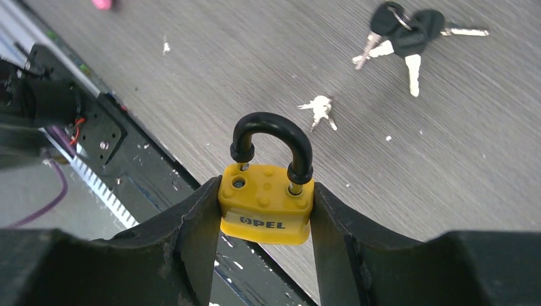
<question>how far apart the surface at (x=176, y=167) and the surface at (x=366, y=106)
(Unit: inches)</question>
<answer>Approximately 9.6 inches.</answer>
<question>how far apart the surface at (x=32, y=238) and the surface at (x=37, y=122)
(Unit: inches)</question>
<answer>Approximately 15.7 inches.</answer>
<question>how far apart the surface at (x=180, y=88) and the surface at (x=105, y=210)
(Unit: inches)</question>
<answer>Approximately 8.7 inches.</answer>
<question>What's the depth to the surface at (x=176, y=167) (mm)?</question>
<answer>I'd say 359 millimeters.</answer>
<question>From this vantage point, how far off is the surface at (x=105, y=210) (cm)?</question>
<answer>Close to 40.5 centimeters.</answer>
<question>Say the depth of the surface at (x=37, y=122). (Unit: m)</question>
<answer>0.335 meters, roughly.</answer>
